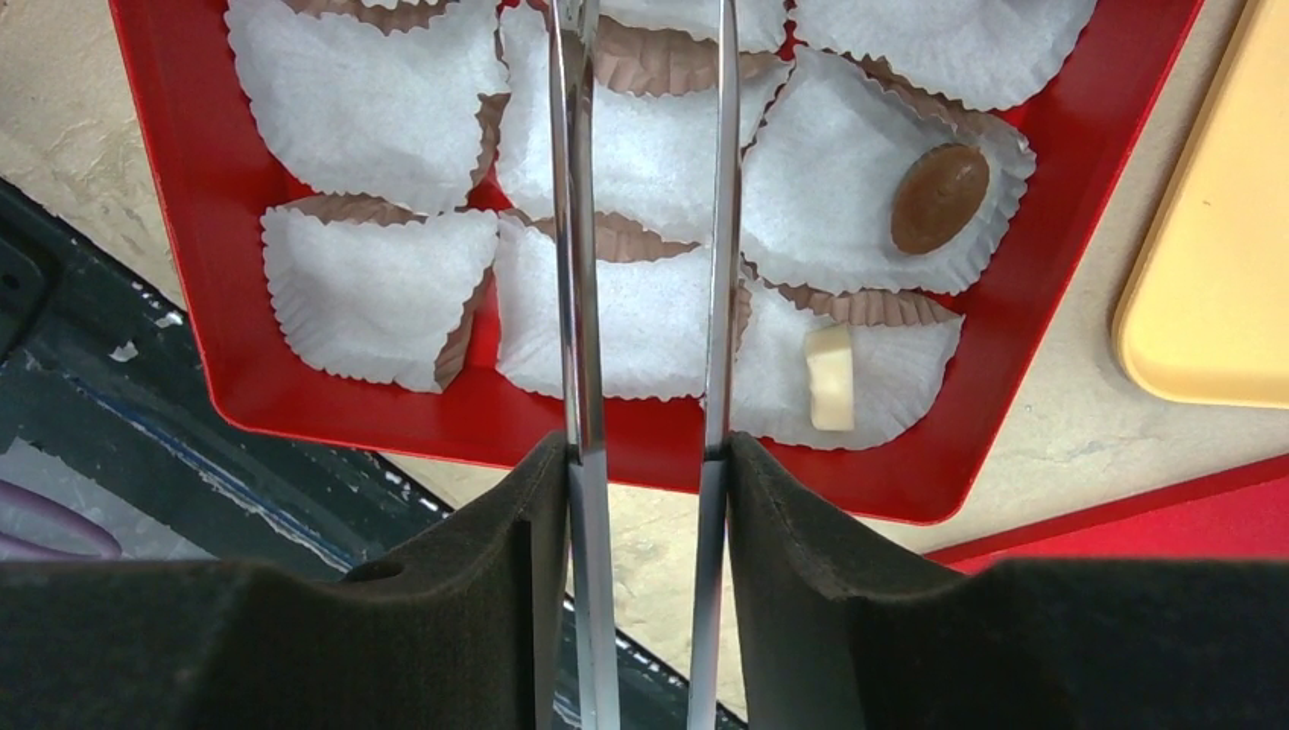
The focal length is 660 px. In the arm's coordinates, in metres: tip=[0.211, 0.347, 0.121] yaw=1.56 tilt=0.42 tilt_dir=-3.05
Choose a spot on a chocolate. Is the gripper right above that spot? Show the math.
Chocolate: at (941, 189)
Going straight down, the gripper lands at: (665, 288)
Offset right in the image: about 0.087 m
Offset up in the image: about 0.041 m
Image right, in the arm's axes = (cos(yaw), sin(yaw)) = (cos(1.56), sin(1.56)) = (0.011, 1.000)
Image up, in the arm's axes = (-sin(yaw), cos(yaw)) = (-1.000, 0.011)
Move = offset right * image right + offset up * image up = 0.087 * (0.011, 1.000) + 0.041 * (-1.000, 0.011) = (-0.040, 0.087) m
Goal = tip + move = (0.211, 0.347) + (-0.040, 0.087) = (0.171, 0.434) m
Distance to move = sqrt((-0.040)^2 + 0.087^2) = 0.096 m
Lined up (within 0.02 m)? 0.096 >= 0.02, so no
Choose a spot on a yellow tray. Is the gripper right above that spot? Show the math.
Yellow tray: at (1201, 318)
Going straight down, the gripper lands at: (665, 288)
Offset right in the image: about 0.197 m
Offset up in the image: about -0.008 m
Image right, in the arm's axes = (cos(yaw), sin(yaw)) = (cos(1.56), sin(1.56)) = (0.011, 1.000)
Image up, in the arm's axes = (-sin(yaw), cos(yaw)) = (-1.000, 0.011)
Move = offset right * image right + offset up * image up = 0.197 * (0.011, 1.000) + (-0.008) * (-1.000, 0.011) = (0.010, 0.197) m
Goal = tip + move = (0.211, 0.347) + (0.010, 0.197) = (0.221, 0.544) m
Distance to move = sqrt(0.010^2 + 0.197^2) = 0.197 m
Lined up (within 0.02 m)? 0.197 >= 0.02, so no
